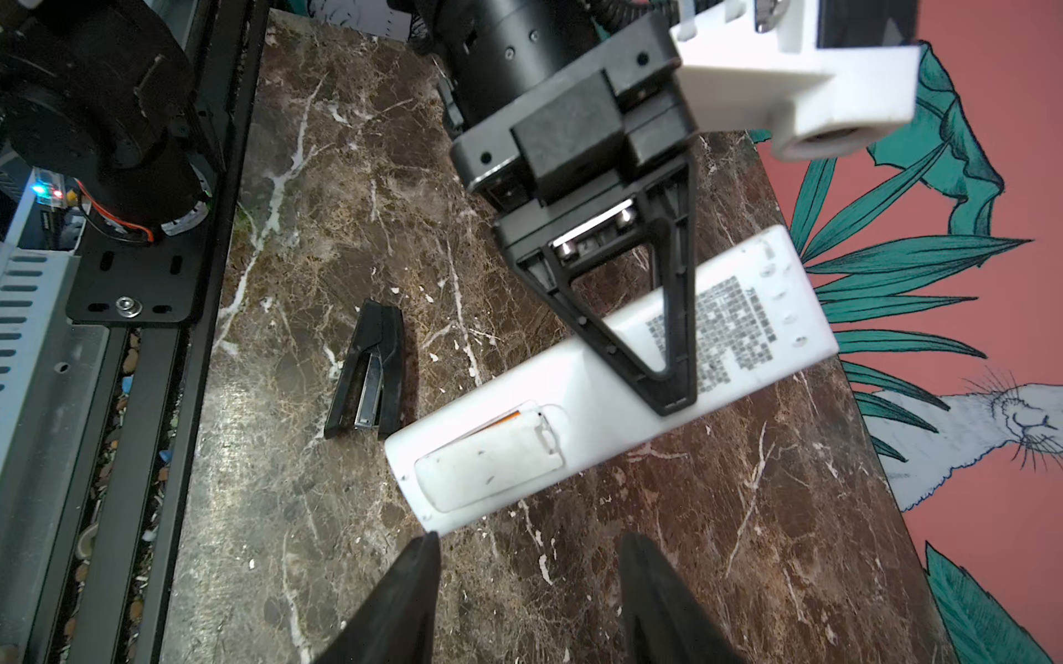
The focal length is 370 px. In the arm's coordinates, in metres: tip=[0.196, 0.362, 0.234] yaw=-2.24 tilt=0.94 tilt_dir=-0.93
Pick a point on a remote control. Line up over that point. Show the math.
Remote control: at (580, 403)
Going straight down, the gripper lands at: (428, 536)
Error right in the image ≈ 0.033 m
Error up in the image ≈ 0.048 m
Image right, in the arm's axes = (cos(yaw), sin(yaw)) = (cos(-2.24), sin(-2.24)) = (-0.620, -0.784)
Image up, in the arm's axes = (-sin(yaw), cos(yaw)) = (0.784, -0.620)
Move = error right * image right + error up * image up = 0.033 * (-0.620, -0.784) + 0.048 * (0.784, -0.620) = (0.017, -0.056) m
Goal = tip + move = (0.196, 0.362) + (0.017, -0.056) = (0.213, 0.306) m
Distance to move = sqrt(0.017^2 + (-0.056)^2) = 0.059 m
Lined up to begin with (within 0.02 m)? 0.059 >= 0.02, so no
